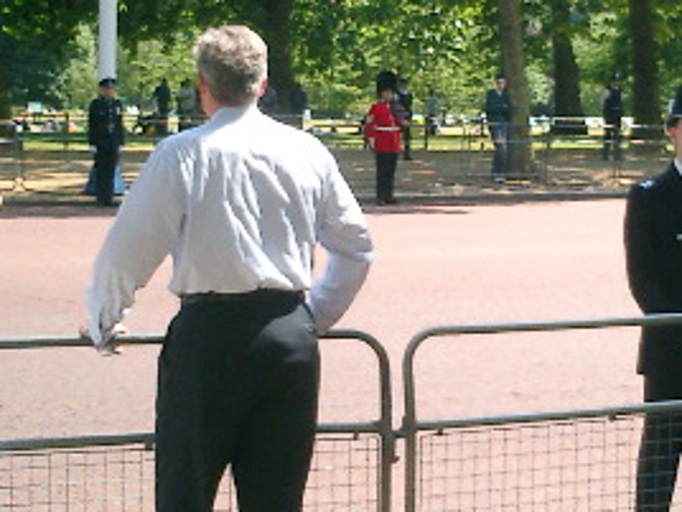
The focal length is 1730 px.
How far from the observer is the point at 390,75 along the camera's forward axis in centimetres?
2867

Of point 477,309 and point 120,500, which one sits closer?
point 120,500

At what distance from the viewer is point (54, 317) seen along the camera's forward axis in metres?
14.2

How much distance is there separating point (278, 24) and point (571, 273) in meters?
28.1

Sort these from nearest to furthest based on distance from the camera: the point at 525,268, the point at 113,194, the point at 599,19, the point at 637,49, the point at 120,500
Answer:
the point at 120,500, the point at 525,268, the point at 113,194, the point at 637,49, the point at 599,19

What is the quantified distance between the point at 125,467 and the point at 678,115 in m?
2.47

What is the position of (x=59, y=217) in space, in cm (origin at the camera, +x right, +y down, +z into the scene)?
(-388, -54, 2433)

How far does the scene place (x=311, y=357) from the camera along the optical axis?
5125 mm

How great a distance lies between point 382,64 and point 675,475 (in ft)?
189

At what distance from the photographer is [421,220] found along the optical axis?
24.9m

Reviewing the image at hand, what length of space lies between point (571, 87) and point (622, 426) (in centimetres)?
4259

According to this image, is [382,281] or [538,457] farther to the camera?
[382,281]

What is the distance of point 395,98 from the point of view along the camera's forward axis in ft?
97.2

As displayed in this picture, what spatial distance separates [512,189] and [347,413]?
22.9 metres

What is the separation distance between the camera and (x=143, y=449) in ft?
19.0

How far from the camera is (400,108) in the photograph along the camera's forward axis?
32.2 m

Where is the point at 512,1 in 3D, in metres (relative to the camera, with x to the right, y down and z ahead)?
(3.57, -5.29, 35.75)

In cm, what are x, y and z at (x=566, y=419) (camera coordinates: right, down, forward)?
(78, 56, 600)

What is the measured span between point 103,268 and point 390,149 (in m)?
22.7

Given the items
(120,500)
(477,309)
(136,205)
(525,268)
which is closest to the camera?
(136,205)

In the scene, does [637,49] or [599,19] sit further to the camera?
[599,19]

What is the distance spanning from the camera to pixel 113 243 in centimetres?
508

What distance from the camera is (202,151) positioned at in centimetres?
504
